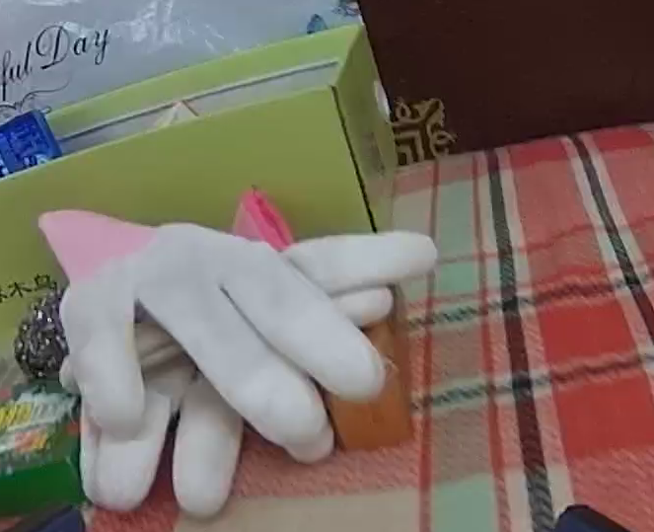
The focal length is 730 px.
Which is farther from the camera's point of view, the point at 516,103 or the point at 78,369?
the point at 516,103

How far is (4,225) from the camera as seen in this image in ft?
1.066

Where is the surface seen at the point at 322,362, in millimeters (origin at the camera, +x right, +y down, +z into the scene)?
(-1, 28, 209)

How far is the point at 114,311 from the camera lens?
0.242m

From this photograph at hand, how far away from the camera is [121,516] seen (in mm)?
224

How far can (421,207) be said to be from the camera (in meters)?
0.377

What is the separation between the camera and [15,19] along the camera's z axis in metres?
0.438

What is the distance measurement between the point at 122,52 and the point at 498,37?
0.760 ft

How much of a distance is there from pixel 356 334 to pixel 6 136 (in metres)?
0.295

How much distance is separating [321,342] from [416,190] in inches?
7.95

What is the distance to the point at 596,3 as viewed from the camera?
0.397 metres

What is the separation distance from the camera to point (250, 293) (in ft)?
0.749

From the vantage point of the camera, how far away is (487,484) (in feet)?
0.658

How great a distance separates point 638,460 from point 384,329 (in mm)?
90

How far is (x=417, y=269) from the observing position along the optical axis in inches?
9.22

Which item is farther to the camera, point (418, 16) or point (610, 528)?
point (418, 16)

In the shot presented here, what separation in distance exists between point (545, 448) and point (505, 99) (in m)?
0.278

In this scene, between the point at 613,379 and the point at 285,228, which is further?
the point at 285,228

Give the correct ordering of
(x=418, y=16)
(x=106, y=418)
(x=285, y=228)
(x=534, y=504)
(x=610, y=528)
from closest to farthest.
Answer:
1. (x=610, y=528)
2. (x=534, y=504)
3. (x=106, y=418)
4. (x=285, y=228)
5. (x=418, y=16)

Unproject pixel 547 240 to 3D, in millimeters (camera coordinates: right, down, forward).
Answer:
(97, -12, 312)

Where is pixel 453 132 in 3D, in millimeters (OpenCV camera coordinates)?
(78, -83, 446)

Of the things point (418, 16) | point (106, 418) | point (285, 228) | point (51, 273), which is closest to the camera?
point (106, 418)

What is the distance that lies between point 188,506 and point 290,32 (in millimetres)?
305
